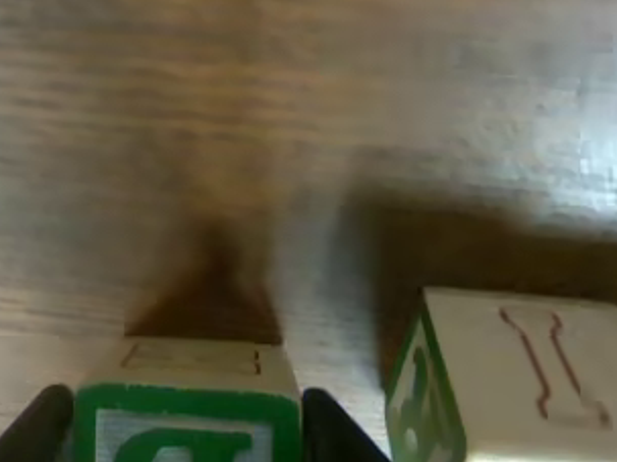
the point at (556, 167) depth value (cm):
9.8
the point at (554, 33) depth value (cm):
8.6
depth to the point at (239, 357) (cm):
10.2
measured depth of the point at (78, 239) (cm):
10.0
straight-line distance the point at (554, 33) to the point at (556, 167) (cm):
2.0
